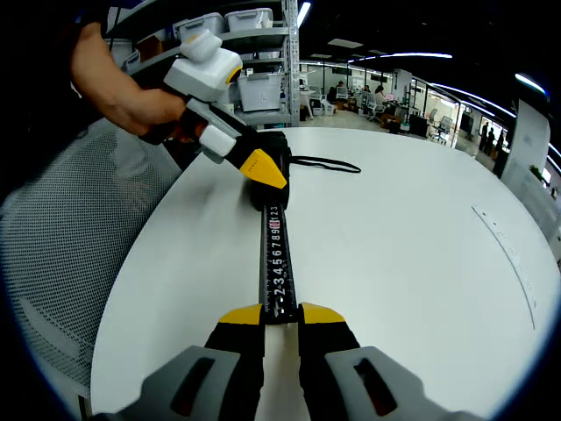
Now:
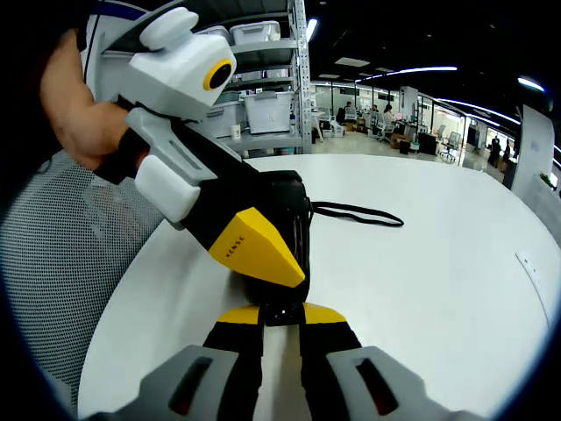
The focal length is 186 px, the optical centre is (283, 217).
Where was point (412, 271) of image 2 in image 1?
[362, 197]
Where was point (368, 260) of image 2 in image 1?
[330, 188]
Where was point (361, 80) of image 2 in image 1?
[354, 60]
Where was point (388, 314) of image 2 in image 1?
[342, 215]
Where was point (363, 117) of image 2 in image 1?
[354, 96]
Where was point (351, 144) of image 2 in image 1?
[341, 122]
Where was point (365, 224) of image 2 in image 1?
[332, 171]
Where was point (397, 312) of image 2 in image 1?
[348, 215]
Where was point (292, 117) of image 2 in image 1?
[282, 95]
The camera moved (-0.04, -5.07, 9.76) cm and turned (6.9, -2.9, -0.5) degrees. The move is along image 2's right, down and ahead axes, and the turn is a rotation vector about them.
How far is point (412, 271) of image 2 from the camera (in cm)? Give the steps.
In image 1: (362, 197)
Lens distortion: too large to triangulate
Estimated depth ~ 14.2 cm
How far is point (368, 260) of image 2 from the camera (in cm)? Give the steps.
In image 1: (330, 188)
Lens distortion: too large to triangulate
Estimated depth ~ 16.3 cm
